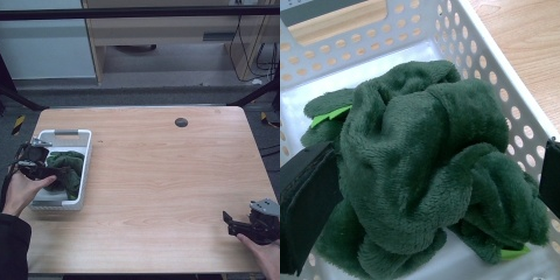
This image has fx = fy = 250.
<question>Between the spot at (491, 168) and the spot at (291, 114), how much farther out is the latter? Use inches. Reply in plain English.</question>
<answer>Depth-wise, the spot at (291, 114) exceeds the spot at (491, 168) by 3.5 inches.</answer>
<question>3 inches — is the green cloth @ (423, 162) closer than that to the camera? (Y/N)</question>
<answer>N</answer>
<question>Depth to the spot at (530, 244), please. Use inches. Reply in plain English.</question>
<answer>Relative to the camera, the spot at (530, 244) sits at a depth of 7.2 inches.</answer>
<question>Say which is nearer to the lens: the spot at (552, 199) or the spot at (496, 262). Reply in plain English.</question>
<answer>When the spot at (552, 199) and the spot at (496, 262) are compared by distance to the camera, the closer is the spot at (552, 199).</answer>
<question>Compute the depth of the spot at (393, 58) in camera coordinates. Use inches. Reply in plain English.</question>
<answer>The spot at (393, 58) sits 9.6 inches from the camera.</answer>
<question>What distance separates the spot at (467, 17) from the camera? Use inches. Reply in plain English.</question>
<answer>The spot at (467, 17) sits 6.8 inches from the camera.</answer>
